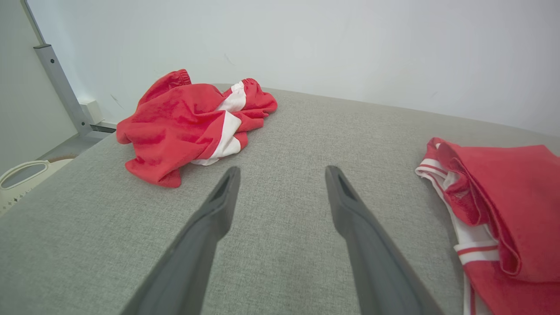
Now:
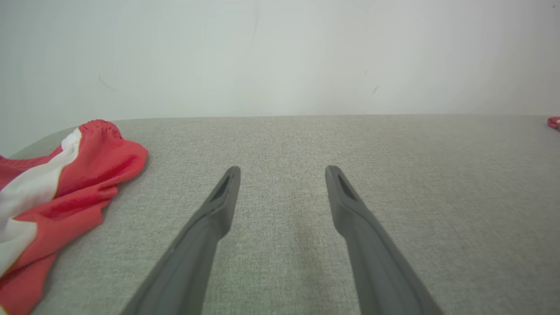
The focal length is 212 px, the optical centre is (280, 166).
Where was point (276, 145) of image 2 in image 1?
[352, 112]
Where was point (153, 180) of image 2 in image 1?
[281, 116]
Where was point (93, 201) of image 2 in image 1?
[258, 116]
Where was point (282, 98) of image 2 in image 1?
[353, 88]
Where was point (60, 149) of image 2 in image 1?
[230, 91]
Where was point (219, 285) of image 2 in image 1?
[324, 157]
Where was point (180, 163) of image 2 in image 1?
[294, 111]
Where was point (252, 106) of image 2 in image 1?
[328, 91]
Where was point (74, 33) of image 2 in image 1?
[217, 20]
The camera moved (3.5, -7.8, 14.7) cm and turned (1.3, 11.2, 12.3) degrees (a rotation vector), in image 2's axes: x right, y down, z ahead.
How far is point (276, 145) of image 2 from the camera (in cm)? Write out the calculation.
Match in image 1: (352, 112)
Lens distortion: small
Without the rotation = (352, 112) rotated by (-1.3, -11.2, -12.3) degrees = (296, 110)
Parallax in y = 110 - 145 = -35 px
Pixels from centre = 110 - 166 = -56 px
Depth = (focal length · move down - pixels from centre · move ahead) / parallax = (212 · (-7.8) - (-56) · 14.7) / (-35) = (-1653.6 - (-823.2)) / (-35) = -830.4 / (-35) = 23.7 cm
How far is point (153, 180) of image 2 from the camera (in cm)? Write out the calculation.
Match in image 1: (281, 116)
Lens distortion: small
Without the rotation = (281, 116) rotated by (-1.3, -11.2, -12.3) degrees = (229, 125)
Parallax in x = 229 - 153 = 76 px
Pixels from centre = 229 - 280 = -51 px
Depth = (focal length · move right - pixels from centre · move ahead) / parallax = (212 · 3.5 - (-51) · 14.7) / 76 = (742 - (-749.7)) / 76 = 1491.7 / 76 = 19.6 cm
